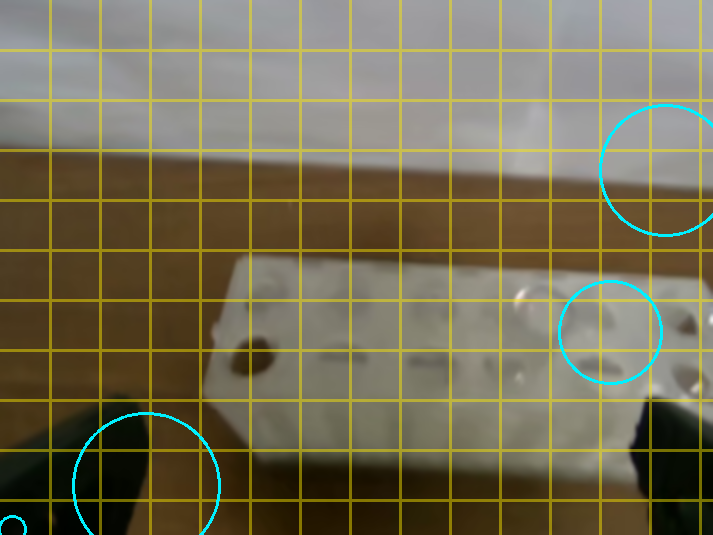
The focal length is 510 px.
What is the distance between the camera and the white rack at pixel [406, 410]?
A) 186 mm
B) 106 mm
A
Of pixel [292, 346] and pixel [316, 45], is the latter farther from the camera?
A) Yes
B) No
A
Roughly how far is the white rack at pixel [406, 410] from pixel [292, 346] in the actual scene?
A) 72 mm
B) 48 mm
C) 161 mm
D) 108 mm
B
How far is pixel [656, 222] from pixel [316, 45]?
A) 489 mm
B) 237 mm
B
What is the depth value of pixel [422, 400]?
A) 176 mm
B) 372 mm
A
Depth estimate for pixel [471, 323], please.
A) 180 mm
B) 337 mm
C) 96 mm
A
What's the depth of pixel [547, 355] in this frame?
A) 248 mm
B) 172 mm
B
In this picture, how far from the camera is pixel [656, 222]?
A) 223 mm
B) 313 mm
B
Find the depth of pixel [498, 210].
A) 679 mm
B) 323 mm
B
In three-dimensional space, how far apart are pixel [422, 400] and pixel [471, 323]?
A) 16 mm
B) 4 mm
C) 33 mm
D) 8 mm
C
